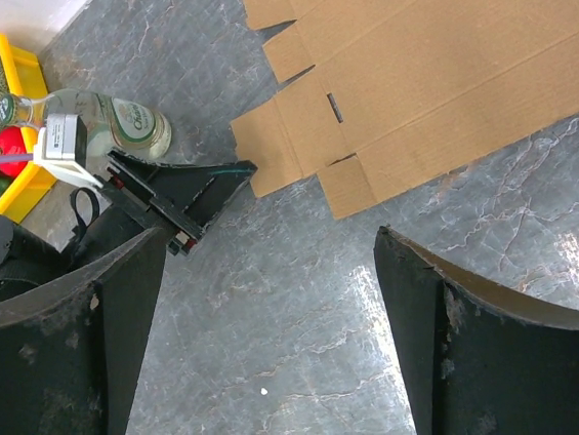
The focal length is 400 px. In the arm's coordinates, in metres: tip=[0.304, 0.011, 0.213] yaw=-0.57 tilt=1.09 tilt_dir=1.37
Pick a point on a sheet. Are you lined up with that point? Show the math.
Sheet: at (430, 67)
Going straight down, the gripper lands at: (412, 230)
Gap right in the picture ≈ 0.019 m
Gap up in the picture ≈ 0.128 m
Picture right, in the arm's axes = (cos(yaw), sin(yaw)) = (cos(-0.57), sin(-0.57)) = (0.842, -0.540)
Picture up, in the arm's axes = (-sin(yaw), cos(yaw)) = (0.540, 0.842)
Move = gap right × picture right + gap up × picture up = 0.019 × (0.842, -0.540) + 0.128 × (0.540, 0.842) = (0.085, 0.098) m
New position = tip + move = (0.304, 0.011) + (0.085, 0.098) = (0.389, 0.109) m
Distance to move = √(0.085² + 0.098²) = 0.130 m
Lined up (within 0.02 m)? 0.130 ≥ 0.02, so no
